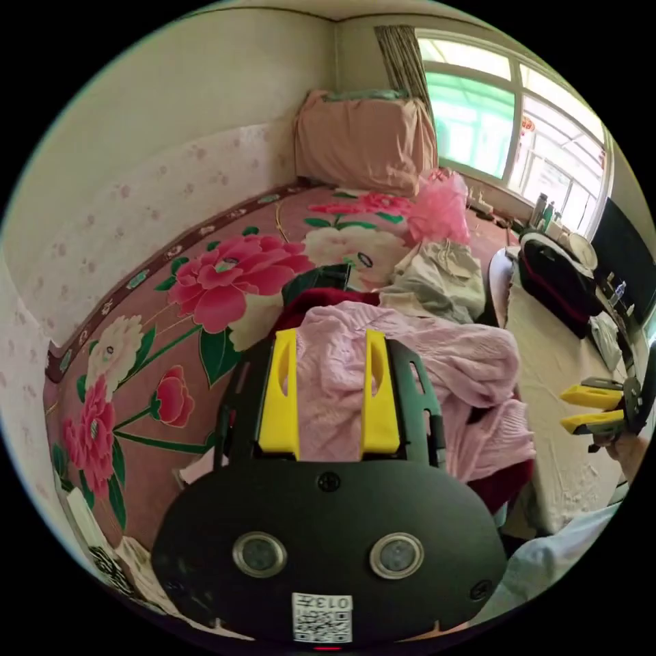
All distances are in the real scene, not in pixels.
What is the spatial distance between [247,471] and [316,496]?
22 mm

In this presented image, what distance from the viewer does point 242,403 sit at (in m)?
0.074

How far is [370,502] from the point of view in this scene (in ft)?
0.132

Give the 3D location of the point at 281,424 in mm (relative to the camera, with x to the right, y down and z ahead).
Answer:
(-19, 35, 68)

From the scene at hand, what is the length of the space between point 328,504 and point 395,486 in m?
0.020

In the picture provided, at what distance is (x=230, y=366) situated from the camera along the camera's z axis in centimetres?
36.0

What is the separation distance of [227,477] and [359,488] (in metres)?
0.040

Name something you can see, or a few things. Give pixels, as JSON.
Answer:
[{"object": "curtained window", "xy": [492, 130]}, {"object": "peach cloth", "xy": [362, 141]}, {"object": "big peony-print cover", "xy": [206, 287]}]

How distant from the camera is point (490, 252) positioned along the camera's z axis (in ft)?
1.969

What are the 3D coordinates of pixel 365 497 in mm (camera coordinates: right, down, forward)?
(9, 46, 41)

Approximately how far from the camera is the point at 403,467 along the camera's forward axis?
4.9 cm

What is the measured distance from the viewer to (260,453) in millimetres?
60

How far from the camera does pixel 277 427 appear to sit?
6.7cm

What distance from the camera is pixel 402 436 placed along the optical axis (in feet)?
0.211
